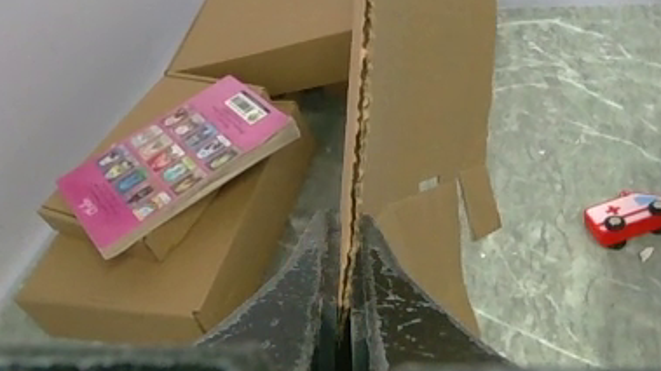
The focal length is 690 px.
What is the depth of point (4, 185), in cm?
68.8
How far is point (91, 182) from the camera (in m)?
0.620
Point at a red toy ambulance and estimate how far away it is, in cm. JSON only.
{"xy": [628, 216], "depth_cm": 55.9}
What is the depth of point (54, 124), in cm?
74.6
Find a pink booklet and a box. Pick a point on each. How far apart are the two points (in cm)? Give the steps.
Pink booklet: at (152, 175), depth ≈ 60.6 cm
Box: at (79, 295), depth ≈ 57.6 cm
Gap in the image plane ≈ 11.4 cm
Depth gap = 60.6 − 57.6 = 3.0 cm
Distance = √(gap in the image plane² + depth gap²) = √(11.4² + 3.0²) = 11.8 cm
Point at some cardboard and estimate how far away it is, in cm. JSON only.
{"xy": [272, 30], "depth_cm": 72.8}
